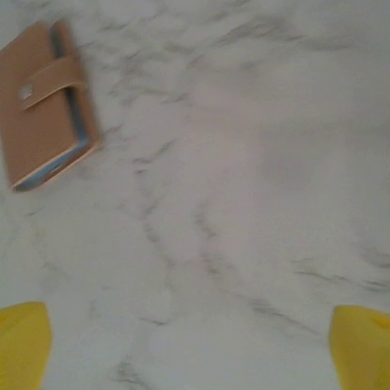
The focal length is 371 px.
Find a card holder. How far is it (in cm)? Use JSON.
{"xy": [42, 101], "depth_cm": 24.3}
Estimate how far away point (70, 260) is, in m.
0.245
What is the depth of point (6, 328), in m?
0.075
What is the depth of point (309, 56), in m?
0.174
